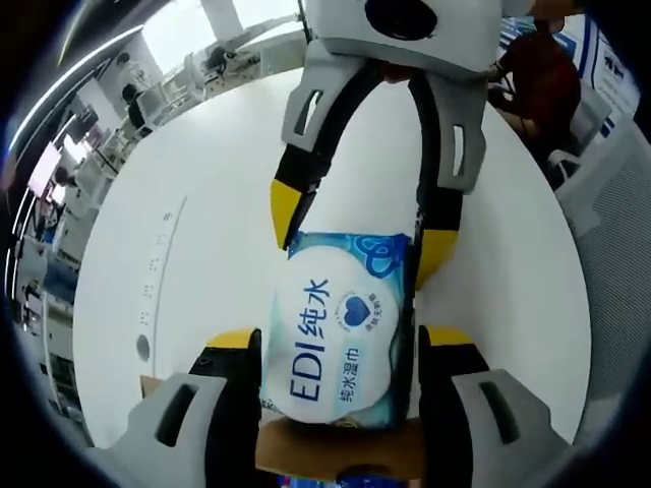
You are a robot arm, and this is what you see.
Depth reading at point (263,254)?
Roughly 215 mm

At what distance from the camera does point (336,282) appear?
Roughly 121 mm

By how much does the camera's distance to point (190,162) exceed its distance to point (395,397)?
Roughly 242 mm

In terms of depth, which comes first from the camera: point (405,96) or point (227,210)?
Point (227,210)

What is the distance between point (190,162) and point (263,254), measured point to point?
Roughly 291 mm

Tell me the distance from the viewpoint to point (491,111).
Roughly 278 mm

Taking depth into account, what's the distance between point (491,111) and point (395,397)?
Roughly 460 mm

How far is point (336,282) to point (405,96)?
Roughly 364 mm

